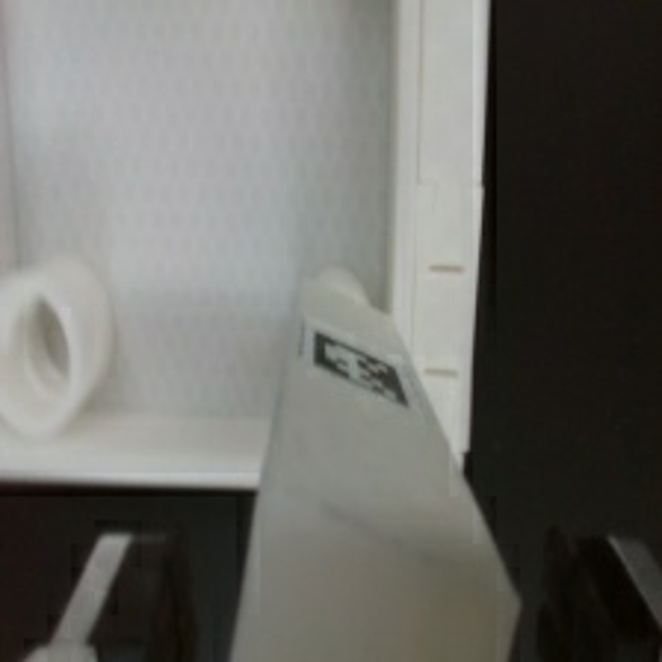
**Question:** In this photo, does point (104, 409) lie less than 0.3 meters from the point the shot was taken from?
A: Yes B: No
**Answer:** A

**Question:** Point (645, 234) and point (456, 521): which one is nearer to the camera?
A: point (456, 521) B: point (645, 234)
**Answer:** A

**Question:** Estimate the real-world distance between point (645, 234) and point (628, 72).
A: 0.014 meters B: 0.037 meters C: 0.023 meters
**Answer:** B

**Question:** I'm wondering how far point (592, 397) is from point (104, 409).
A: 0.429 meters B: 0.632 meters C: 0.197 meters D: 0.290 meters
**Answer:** C

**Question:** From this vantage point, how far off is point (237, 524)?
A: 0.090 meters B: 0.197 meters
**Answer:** B

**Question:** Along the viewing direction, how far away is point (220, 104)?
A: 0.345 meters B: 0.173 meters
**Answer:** B

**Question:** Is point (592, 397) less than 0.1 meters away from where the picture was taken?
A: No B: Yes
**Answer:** A

